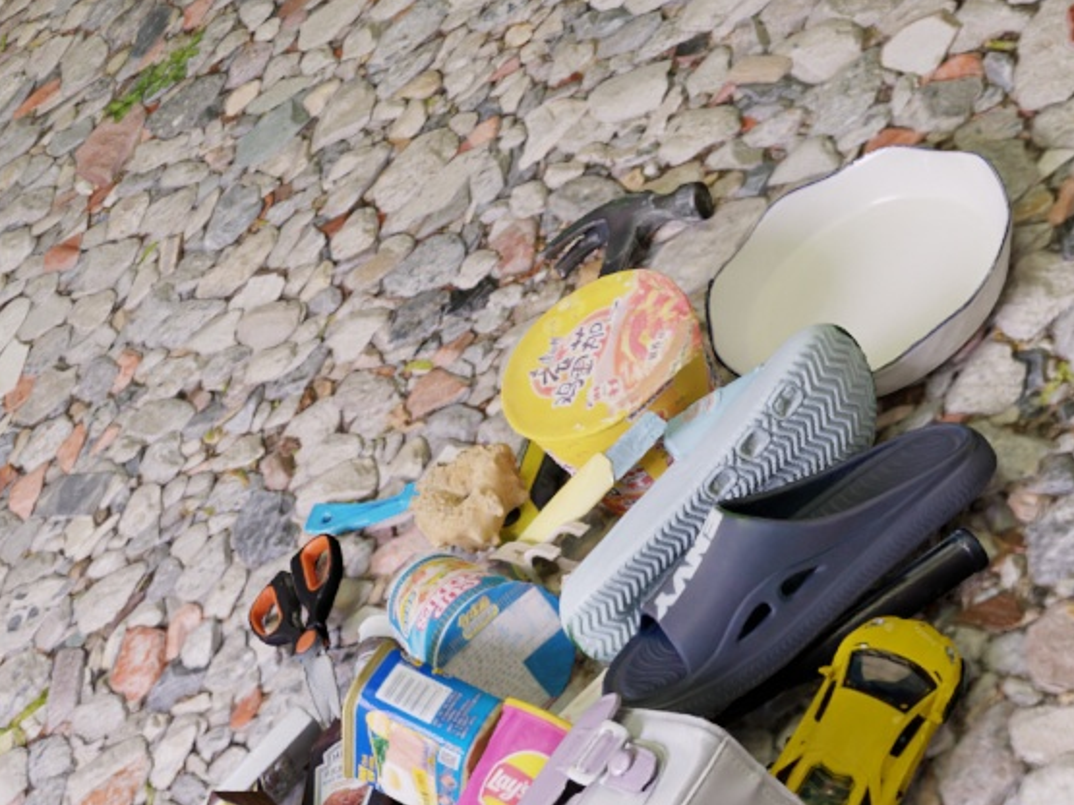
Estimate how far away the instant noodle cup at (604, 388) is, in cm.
114.8
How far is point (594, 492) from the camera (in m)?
1.10
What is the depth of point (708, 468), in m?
1.03
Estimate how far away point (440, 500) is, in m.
1.24
